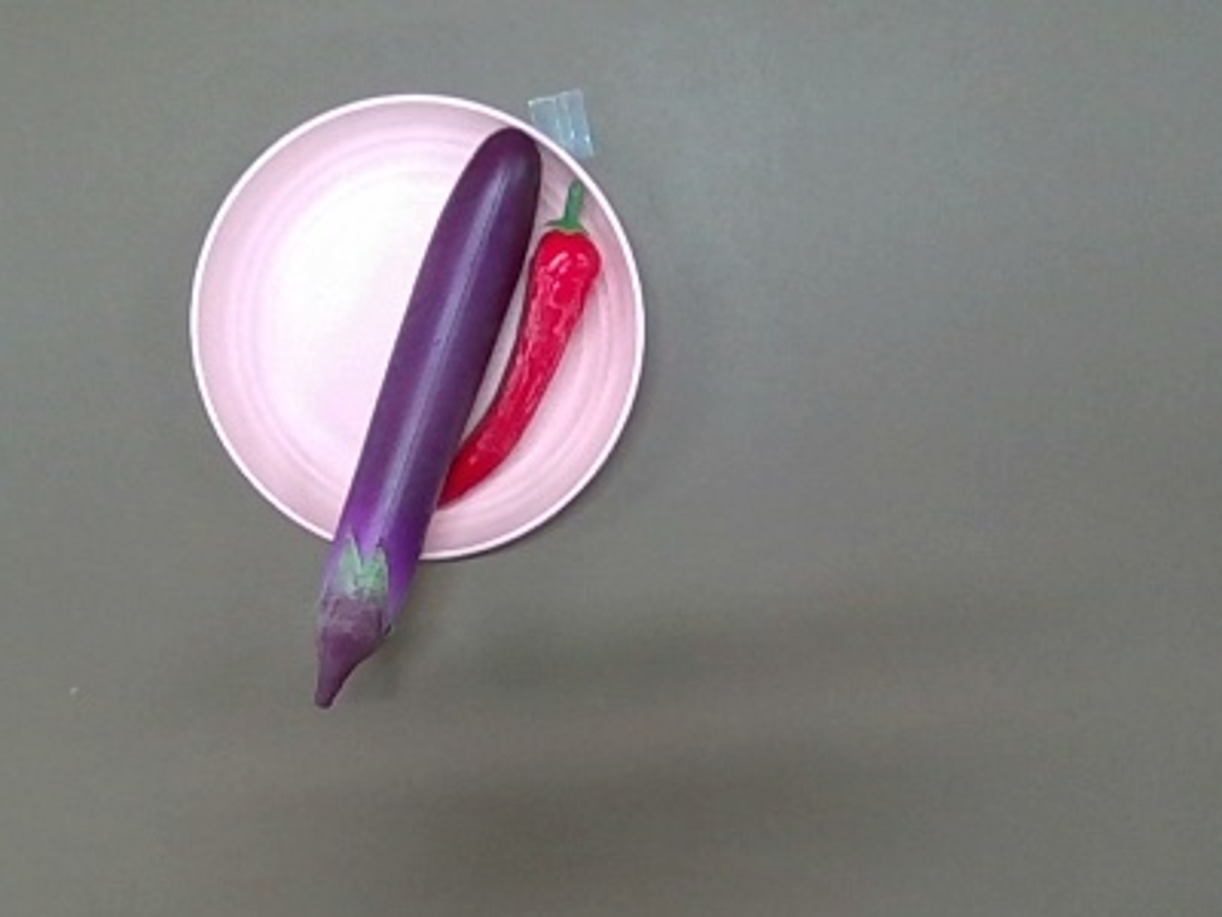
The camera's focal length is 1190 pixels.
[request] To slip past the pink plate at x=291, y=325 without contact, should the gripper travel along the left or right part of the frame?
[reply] right
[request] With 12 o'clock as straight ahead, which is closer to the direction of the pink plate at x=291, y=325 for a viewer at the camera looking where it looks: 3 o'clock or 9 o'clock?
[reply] 9 o'clock
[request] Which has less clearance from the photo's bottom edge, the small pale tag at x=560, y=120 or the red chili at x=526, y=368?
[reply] the red chili
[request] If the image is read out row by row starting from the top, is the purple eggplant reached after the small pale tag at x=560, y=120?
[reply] yes
